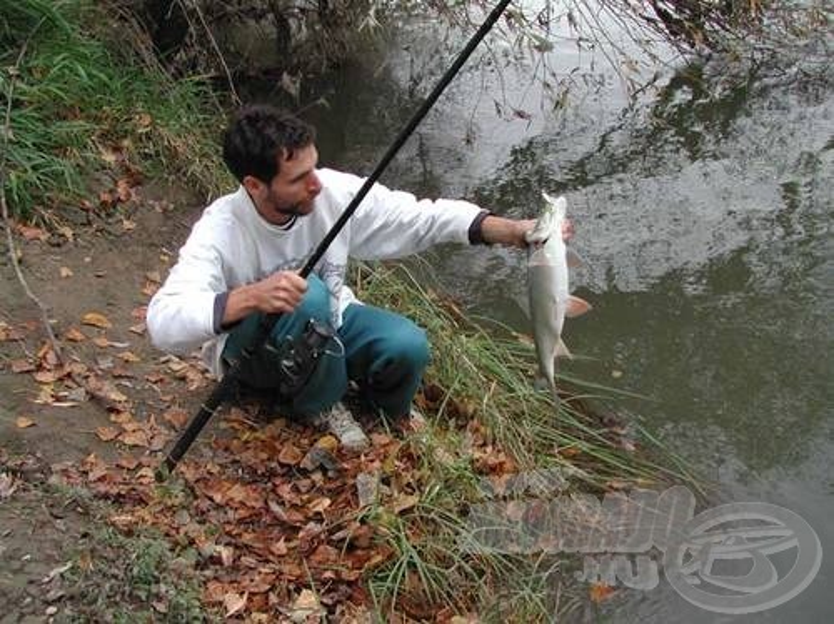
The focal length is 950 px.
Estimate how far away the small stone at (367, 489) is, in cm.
398.1
